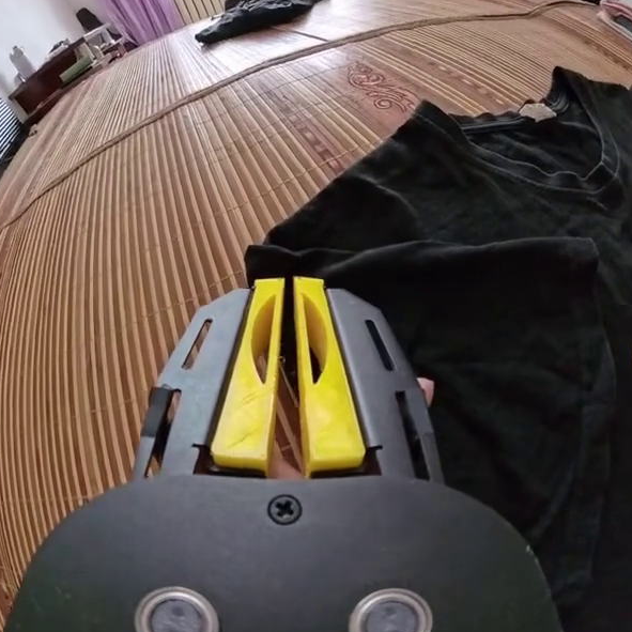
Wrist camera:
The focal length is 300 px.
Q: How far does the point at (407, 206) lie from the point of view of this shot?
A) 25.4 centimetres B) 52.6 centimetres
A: A
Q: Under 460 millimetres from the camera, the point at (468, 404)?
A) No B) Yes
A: B
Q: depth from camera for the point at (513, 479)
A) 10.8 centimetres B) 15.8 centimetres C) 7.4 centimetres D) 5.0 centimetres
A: B
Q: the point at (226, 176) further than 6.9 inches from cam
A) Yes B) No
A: A
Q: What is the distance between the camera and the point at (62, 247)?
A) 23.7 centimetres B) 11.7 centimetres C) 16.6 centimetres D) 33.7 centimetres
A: D
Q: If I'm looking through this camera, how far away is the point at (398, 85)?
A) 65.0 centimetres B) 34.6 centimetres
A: B
